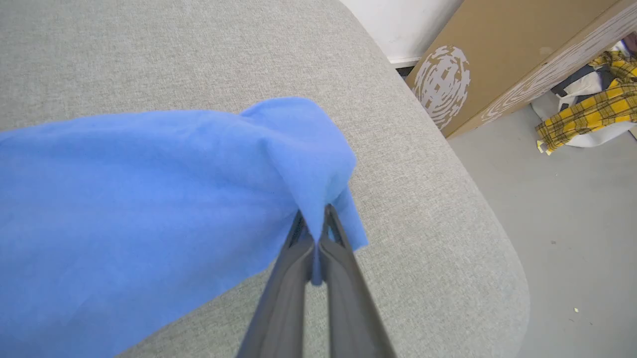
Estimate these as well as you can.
lens-to-cushion at pixel [423, 164] distance: 0.229 meters
the cushion at pixel [423, 164] ↔ the brown cardboard box at pixel [497, 54] distance: 0.587 meters
the spot at pixel [157, 174] observed depth: 0.142 meters
